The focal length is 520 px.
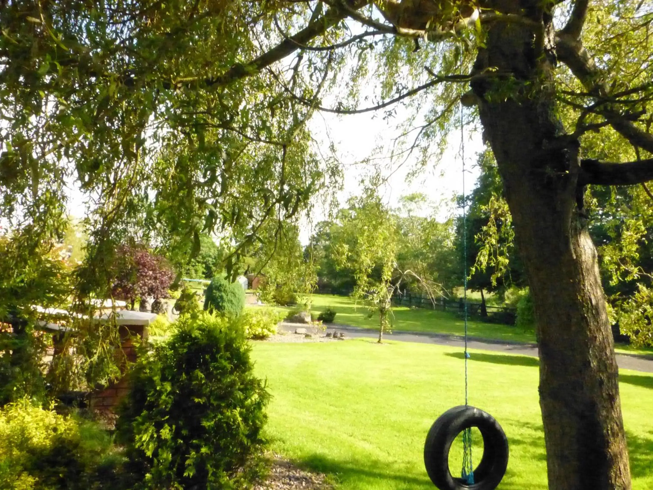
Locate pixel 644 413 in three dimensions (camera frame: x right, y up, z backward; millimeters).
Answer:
(5425, -2875, -8805)

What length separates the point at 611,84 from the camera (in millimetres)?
4082

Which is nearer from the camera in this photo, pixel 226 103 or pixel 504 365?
pixel 226 103

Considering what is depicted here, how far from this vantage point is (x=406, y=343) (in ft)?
57.2

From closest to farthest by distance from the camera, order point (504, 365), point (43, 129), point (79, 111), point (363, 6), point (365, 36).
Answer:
point (79, 111), point (43, 129), point (365, 36), point (363, 6), point (504, 365)

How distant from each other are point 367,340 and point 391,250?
37.3 feet

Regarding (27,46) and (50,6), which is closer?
(27,46)

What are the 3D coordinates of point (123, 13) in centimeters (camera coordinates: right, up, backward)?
(-123, 140, -312)

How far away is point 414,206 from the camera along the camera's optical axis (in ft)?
24.7

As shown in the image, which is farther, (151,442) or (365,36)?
(151,442)

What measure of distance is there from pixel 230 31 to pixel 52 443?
131 inches

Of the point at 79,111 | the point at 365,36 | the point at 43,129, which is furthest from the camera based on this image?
the point at 365,36

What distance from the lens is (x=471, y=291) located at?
3359cm

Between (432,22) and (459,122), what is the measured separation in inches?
142

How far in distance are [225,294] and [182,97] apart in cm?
1373

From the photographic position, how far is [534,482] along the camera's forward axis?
5605 millimetres

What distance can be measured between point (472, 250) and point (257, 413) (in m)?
23.7

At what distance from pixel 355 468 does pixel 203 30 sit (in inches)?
185

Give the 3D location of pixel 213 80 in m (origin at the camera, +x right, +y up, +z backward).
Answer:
(-0.67, 0.97, -3.05)

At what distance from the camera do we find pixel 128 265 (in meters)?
3.97

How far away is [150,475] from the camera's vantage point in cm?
380

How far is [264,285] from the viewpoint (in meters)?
5.10

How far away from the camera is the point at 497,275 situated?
5.41m
